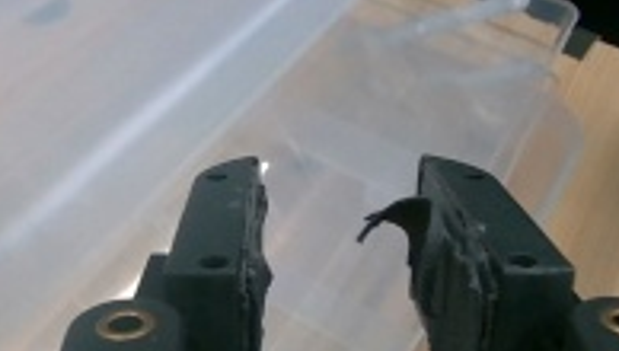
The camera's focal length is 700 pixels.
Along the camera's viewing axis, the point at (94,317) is 7.5 cm out.
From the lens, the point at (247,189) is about 10.5 cm away.
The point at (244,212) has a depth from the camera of 9.7 cm.
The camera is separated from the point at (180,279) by 8.0 cm.
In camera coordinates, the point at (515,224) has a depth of 9.2 cm.
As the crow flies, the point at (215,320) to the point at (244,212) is 2.0 cm.
